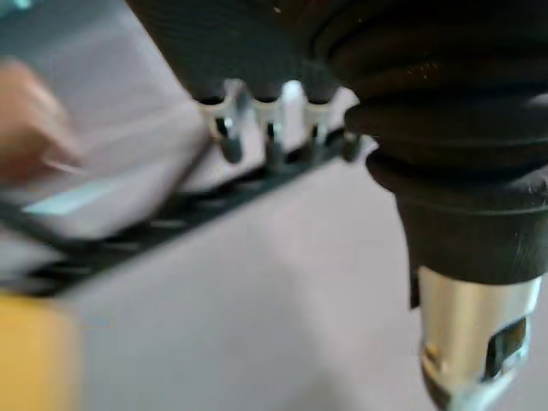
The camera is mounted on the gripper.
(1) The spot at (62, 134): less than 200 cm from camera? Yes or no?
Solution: yes
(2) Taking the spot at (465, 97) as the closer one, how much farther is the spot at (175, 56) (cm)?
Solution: 3.5
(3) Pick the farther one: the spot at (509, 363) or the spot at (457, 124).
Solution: spot at (509, 363)
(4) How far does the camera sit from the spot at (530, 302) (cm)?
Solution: 7.7
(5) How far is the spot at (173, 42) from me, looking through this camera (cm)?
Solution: 7.7
